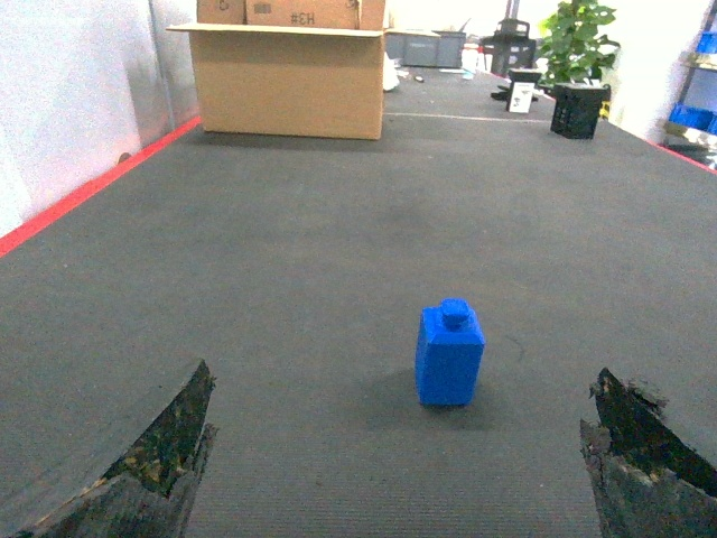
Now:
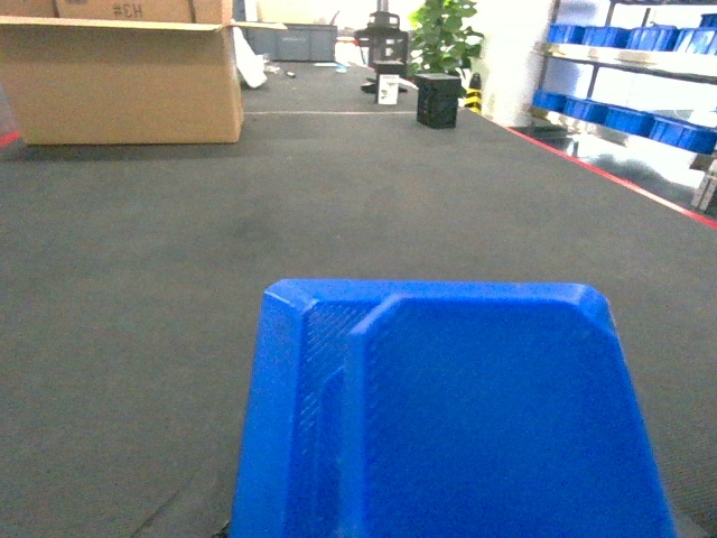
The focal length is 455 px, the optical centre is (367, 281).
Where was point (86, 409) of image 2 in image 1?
[290, 344]
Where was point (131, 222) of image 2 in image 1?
[299, 201]
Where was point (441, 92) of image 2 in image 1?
[583, 102]
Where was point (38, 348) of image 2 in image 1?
[244, 292]
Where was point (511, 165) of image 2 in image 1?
[656, 179]
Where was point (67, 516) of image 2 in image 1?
[290, 419]
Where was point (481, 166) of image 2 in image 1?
[623, 177]
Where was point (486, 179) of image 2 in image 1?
[630, 191]
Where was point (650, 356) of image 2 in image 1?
out of view
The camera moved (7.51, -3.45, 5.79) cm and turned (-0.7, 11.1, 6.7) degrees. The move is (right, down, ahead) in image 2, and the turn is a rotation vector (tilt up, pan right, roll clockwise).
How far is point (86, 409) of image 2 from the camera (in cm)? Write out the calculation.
In image 1: (290, 344)
Lens distortion: small
With the camera's turn undone = (290, 344) rotated by (0.7, -11.1, -6.7) degrees = (204, 356)
Disparity in x = 204 − 86 = 118 px
Pixels from centre = 204 − 367 = -163 px
Depth = (focal length × move right − pixels from centre × move ahead) / disparity = (455 × 7.51 − (-163) × 5.79) / 118 = (3417.05 − (-943.77)) / 118 = 4360.82 / 118 = 37.0 cm
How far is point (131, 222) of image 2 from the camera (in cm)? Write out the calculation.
In image 1: (299, 201)
Lens distortion: small
With the camera's turn undone = (299, 201) rotated by (0.7, -11.1, -6.7) degrees = (195, 205)
Disparity in x = 195 − 131 = 64 px
Pixels from centre = 195 − 367 = -172 px
Depth = (focal length × move right − pixels from centre × move ahead) / disparity = (455 × 7.51 − (-172) × 5.79) / 64 = (3417.05 − (-995.88)) / 64 = 4412.93 / 64 = 69.0 cm
